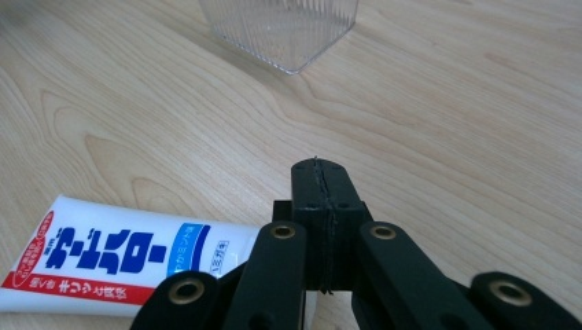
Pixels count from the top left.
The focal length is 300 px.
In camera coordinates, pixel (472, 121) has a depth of 18.3cm.
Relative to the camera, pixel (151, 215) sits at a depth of 14.2cm.
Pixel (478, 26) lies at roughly 23.0cm from the camera.
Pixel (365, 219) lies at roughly 8.1cm from the camera.
